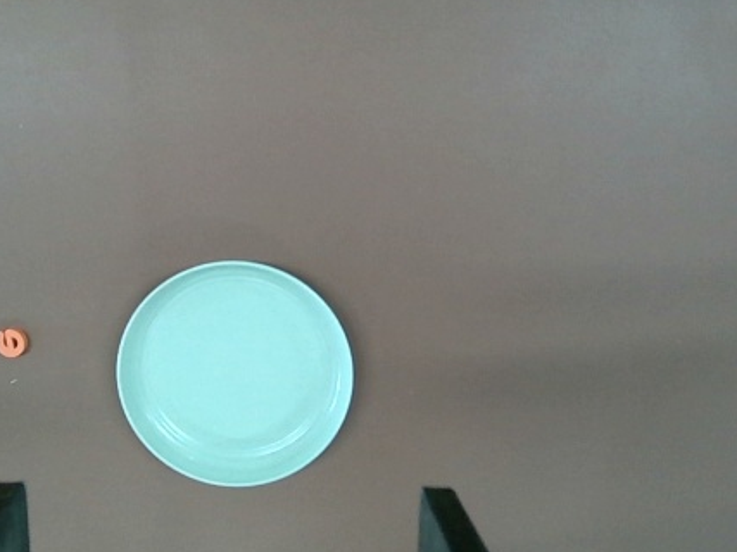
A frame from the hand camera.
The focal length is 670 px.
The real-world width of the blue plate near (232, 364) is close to 19.7 cm.
